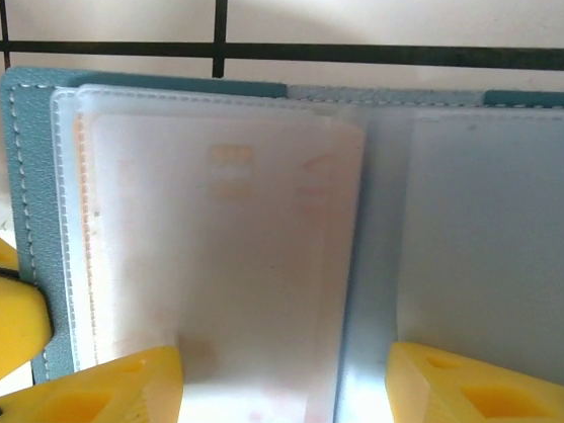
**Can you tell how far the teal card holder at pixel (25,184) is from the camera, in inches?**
Somewhere near 3.3 inches.

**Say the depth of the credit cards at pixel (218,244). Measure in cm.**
Somewhere near 8.6 centimeters.

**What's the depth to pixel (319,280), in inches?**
3.5 inches or so.

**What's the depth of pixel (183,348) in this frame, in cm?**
9.3 centimeters from the camera.

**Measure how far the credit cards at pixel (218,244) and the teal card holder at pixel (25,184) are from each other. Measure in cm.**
About 4.2 centimeters.

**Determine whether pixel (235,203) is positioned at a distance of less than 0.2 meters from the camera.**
Yes

